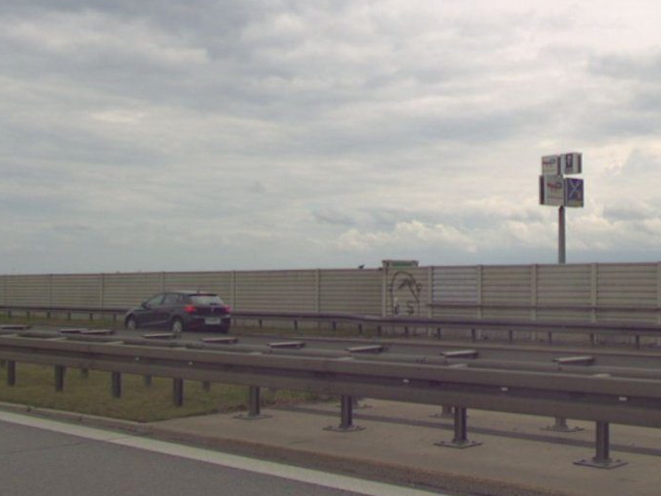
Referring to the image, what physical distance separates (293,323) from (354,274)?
104 inches

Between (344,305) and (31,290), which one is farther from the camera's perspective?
(31,290)

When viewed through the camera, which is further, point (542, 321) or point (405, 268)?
point (405, 268)

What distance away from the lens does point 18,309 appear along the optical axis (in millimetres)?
51707

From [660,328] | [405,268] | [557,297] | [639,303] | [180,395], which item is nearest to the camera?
[180,395]

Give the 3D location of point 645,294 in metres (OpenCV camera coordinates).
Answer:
(8.11, 1.18, 24.04)

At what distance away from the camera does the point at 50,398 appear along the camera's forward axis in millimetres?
12077

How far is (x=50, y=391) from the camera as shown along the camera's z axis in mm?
12637

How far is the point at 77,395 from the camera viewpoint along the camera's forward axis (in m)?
12.1

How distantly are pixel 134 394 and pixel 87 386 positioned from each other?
1.78 meters

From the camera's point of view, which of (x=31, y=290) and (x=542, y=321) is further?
(x=31, y=290)

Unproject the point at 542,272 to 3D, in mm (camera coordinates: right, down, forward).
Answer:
(5949, 668, 26496)

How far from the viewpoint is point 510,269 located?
2737 cm

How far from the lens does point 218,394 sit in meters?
11.5

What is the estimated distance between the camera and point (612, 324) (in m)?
24.8

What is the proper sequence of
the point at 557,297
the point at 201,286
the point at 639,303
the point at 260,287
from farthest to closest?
the point at 201,286 → the point at 260,287 → the point at 557,297 → the point at 639,303

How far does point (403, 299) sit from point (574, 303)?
6470mm

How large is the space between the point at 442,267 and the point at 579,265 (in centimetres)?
493

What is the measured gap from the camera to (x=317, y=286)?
34534 millimetres

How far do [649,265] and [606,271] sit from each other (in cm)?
129

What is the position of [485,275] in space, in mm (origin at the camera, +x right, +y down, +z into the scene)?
(4596, 804, 28070)

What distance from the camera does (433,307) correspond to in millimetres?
29417

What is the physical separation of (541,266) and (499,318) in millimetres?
2034
